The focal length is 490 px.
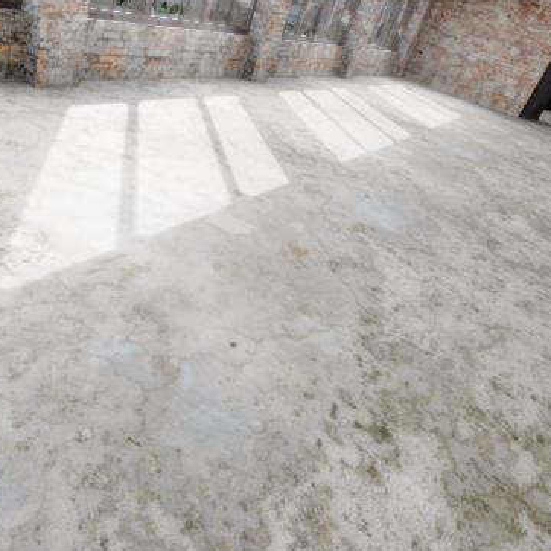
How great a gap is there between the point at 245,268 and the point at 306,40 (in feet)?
28.2

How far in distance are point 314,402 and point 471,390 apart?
1000mm

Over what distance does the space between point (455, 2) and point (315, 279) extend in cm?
1514

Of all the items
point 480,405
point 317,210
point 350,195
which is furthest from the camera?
point 350,195

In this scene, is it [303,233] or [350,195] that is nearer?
[303,233]

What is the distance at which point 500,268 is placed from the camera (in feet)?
14.9

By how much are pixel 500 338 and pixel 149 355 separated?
2361mm

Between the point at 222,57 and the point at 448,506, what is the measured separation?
7.29 m

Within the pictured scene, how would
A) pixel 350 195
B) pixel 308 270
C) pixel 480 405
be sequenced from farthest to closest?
pixel 350 195 → pixel 308 270 → pixel 480 405

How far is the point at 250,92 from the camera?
769 centimetres

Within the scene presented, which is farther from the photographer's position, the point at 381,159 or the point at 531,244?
the point at 381,159

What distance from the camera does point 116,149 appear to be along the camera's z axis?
403cm

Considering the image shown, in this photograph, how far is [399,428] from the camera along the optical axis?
2411mm

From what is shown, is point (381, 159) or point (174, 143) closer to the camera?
point (174, 143)

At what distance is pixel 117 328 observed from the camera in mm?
2266

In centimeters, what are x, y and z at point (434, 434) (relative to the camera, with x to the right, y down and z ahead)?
(71, 72, 247)

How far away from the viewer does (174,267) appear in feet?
9.36

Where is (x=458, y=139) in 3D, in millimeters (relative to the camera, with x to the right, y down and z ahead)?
(3259, -2525, 9394)

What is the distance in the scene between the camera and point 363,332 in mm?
2971

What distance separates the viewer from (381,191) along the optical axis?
17.6ft

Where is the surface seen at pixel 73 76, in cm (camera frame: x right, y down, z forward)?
(-229, -226, 509)

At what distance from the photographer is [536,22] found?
1440cm

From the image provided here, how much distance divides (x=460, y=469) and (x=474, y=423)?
363 mm
